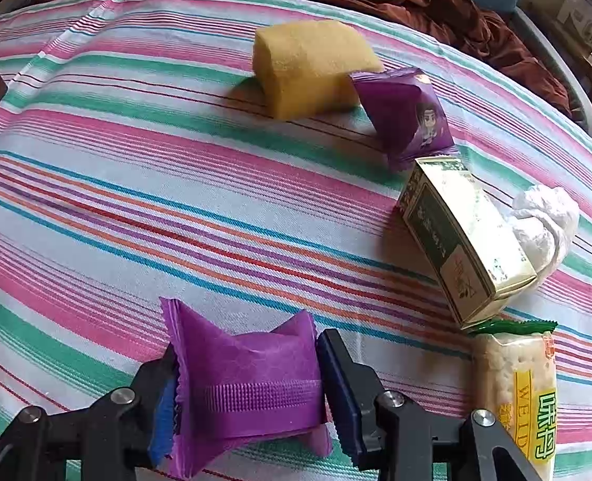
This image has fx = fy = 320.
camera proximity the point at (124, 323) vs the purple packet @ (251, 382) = The purple packet @ (251, 382)
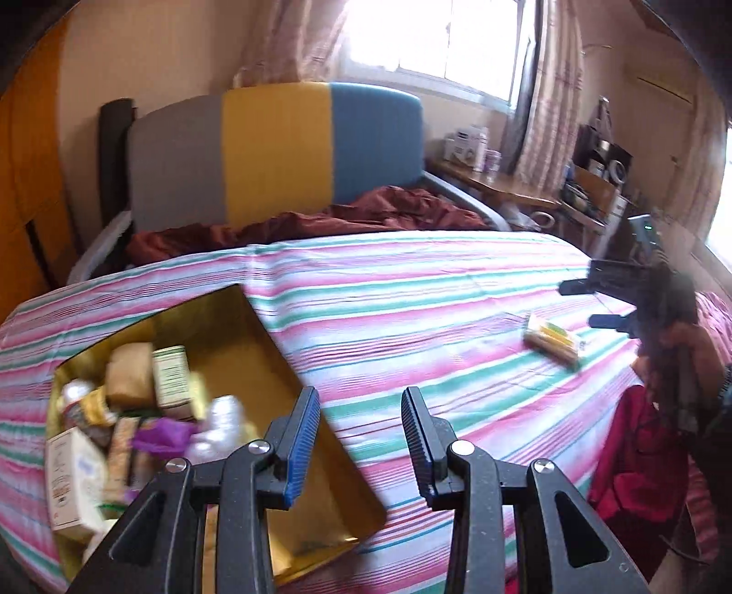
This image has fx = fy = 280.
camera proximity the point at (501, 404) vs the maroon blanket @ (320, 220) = The point at (501, 404)
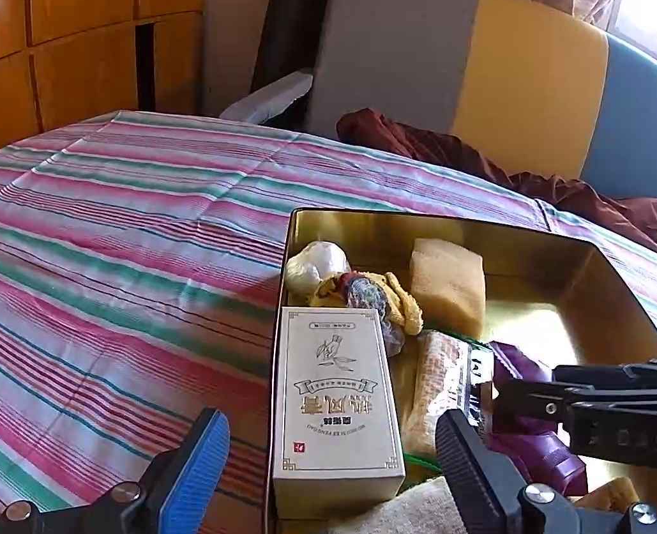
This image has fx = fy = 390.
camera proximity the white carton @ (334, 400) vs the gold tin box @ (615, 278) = The white carton
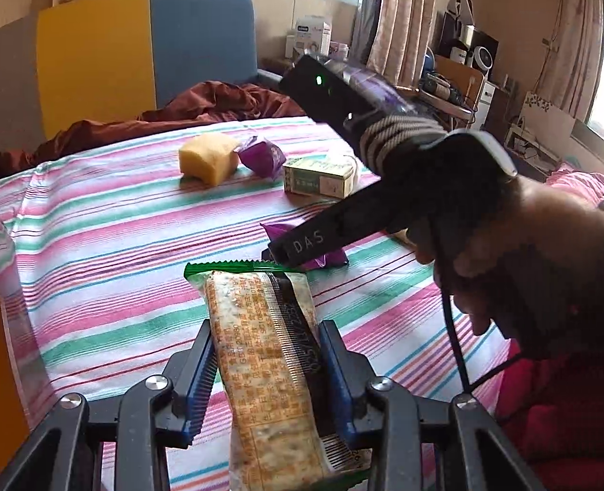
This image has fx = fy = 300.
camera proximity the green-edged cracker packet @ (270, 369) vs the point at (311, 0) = The green-edged cracker packet @ (270, 369)
